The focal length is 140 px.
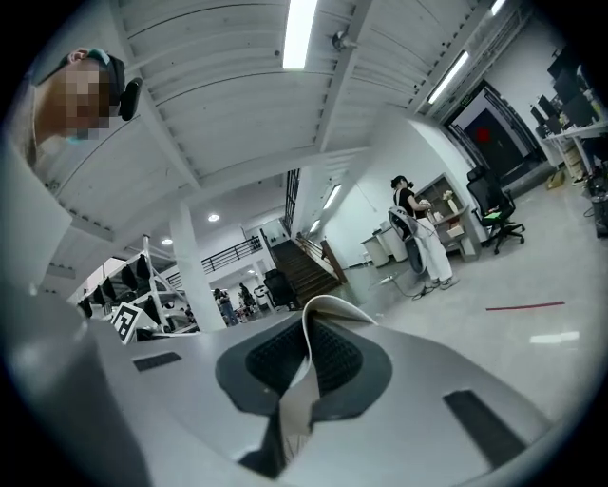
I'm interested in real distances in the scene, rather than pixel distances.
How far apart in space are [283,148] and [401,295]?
9.849 feet

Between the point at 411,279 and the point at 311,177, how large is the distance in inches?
112.01

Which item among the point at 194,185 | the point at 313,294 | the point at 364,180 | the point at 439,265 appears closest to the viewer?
the point at 439,265

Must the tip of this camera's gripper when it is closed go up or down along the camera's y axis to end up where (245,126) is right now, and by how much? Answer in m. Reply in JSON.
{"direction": "up", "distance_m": 1.544}

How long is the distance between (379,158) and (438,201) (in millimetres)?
1482

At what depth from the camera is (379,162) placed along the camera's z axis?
2654mm

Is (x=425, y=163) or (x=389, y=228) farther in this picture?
(x=389, y=228)

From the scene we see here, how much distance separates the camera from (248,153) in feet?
6.142

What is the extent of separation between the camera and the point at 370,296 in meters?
2.070

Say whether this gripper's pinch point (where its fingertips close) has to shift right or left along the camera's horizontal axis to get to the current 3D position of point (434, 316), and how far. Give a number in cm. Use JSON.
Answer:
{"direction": "right", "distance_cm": 131.7}

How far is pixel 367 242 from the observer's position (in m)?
3.535

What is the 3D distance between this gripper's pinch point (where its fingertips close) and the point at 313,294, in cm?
382.2

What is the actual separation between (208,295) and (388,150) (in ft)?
12.497

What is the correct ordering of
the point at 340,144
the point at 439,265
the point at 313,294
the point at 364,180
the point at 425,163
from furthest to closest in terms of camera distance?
the point at 313,294, the point at 364,180, the point at 340,144, the point at 425,163, the point at 439,265

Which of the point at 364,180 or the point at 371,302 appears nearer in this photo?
the point at 371,302

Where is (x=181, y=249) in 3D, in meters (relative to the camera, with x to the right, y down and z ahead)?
(-1.608, 0.074, 1.494)

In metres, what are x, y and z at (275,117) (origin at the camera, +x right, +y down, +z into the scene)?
(-0.431, -1.666, 1.531)

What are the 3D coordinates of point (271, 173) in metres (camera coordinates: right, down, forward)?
(-0.608, -1.141, 2.180)

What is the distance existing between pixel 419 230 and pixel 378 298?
108.6cm

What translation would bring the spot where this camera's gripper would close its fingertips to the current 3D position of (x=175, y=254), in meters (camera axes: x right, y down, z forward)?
(-1.662, 0.080, 1.327)

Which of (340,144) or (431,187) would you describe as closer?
(431,187)

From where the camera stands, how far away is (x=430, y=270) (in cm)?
154.1

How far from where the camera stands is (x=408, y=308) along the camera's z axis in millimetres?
1562

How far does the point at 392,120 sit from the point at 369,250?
9.551 ft

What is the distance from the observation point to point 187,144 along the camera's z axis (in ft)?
4.045

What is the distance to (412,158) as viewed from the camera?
1.990 m

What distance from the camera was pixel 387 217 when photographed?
3155 millimetres
